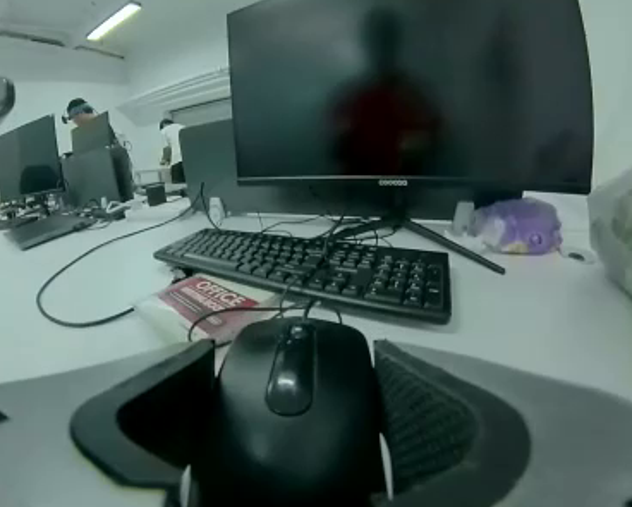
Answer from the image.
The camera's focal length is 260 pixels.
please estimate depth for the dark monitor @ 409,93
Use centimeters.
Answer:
33.4cm.
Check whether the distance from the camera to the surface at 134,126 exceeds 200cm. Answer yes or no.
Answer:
Yes.
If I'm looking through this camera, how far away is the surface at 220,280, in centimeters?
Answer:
33.9cm.
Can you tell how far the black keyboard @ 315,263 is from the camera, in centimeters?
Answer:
32.9cm.
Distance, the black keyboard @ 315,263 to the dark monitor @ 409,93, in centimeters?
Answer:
28.8cm.
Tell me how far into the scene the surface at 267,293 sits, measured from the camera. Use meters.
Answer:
0.308m.
